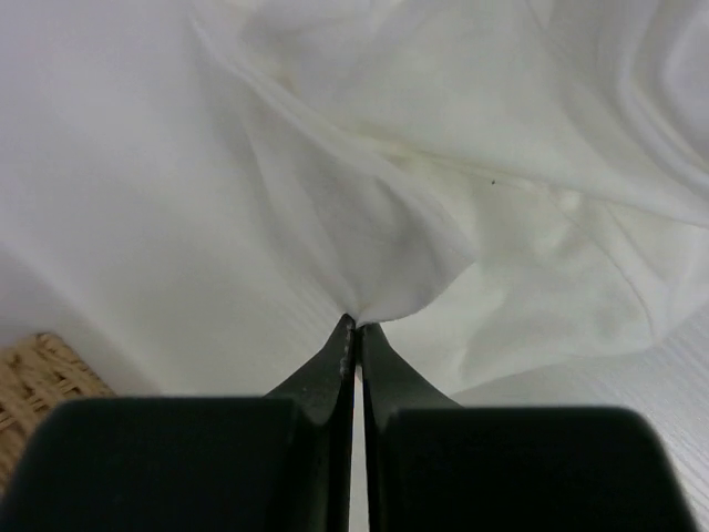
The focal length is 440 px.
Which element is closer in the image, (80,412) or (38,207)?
(80,412)

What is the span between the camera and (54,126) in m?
0.199

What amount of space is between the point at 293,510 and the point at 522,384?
17.3cm

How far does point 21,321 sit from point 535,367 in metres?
0.274

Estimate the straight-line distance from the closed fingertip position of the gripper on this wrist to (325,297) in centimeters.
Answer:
5.2

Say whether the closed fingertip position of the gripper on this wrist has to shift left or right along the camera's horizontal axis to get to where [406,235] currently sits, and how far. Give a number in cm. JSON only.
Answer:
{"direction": "right", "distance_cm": 2.0}

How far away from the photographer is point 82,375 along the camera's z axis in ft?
0.777

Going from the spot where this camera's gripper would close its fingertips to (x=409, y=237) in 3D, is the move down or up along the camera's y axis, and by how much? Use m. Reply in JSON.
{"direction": "up", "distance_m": 0.031}

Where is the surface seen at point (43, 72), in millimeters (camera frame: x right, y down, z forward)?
(-142, -87, 192)

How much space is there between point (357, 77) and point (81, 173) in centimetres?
14.0

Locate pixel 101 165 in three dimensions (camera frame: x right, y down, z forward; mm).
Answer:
(-121, -48, 201)

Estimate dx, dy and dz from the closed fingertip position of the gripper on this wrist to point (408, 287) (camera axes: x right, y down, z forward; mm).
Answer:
(21, -11, 29)

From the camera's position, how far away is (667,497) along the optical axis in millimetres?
30

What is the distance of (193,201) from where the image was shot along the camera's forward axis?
7.76 inches

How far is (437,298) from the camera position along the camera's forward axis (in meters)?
0.183

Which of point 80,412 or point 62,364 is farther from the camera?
point 62,364

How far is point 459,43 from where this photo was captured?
16.0cm

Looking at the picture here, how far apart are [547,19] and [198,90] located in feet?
0.451

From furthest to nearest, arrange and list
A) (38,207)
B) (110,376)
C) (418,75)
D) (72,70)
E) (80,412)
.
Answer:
(110,376), (38,207), (72,70), (418,75), (80,412)

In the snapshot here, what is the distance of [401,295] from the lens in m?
0.178

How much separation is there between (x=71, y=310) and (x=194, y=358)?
7.4cm

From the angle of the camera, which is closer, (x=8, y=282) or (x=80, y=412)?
(x=80, y=412)

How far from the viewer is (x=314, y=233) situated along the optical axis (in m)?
0.189

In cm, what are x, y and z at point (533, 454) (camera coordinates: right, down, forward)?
(1.3, 1.4, 3.2)

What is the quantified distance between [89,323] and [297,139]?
0.158 meters

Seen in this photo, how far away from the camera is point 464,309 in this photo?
186 mm

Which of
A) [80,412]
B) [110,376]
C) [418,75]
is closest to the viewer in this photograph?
[80,412]
